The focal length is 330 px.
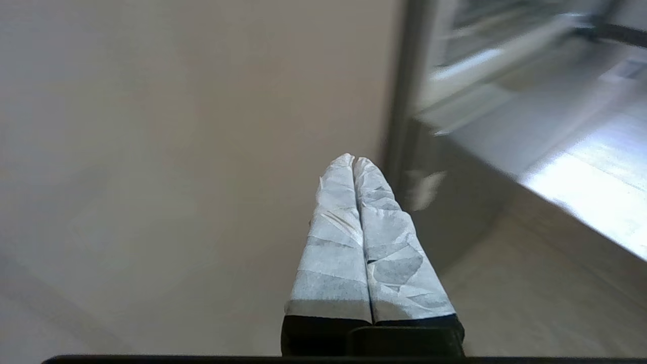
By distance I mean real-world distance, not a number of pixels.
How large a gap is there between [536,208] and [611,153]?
49.8 cm

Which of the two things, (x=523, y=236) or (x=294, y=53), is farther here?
(x=523, y=236)

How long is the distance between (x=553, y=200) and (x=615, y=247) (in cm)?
24.6

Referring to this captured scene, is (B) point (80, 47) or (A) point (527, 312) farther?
(A) point (527, 312)

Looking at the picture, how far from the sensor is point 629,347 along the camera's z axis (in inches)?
38.65

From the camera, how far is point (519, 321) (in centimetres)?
104.7

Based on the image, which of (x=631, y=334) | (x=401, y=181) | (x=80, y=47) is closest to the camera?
(x=80, y=47)

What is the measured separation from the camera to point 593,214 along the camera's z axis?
125.6 cm

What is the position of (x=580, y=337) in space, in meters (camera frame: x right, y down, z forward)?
(0.787, 0.464, 1.005)

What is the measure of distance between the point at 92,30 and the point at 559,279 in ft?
4.54

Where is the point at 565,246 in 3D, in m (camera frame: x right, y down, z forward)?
(0.876, 0.219, 1.187)

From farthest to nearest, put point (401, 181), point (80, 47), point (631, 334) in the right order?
point (631, 334) → point (401, 181) → point (80, 47)

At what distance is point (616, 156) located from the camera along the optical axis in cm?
141.8

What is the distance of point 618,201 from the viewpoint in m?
1.28

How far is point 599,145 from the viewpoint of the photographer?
1459 millimetres

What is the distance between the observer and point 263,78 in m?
0.41

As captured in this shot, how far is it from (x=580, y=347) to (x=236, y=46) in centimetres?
124.9

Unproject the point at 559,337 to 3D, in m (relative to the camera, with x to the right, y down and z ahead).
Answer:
(0.726, 0.467, 1.008)

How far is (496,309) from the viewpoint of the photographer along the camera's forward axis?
42.37 inches

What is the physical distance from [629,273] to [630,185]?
0.42 m

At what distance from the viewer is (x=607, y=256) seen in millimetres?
1155

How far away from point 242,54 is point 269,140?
13.2 cm

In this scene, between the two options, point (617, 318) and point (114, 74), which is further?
point (617, 318)
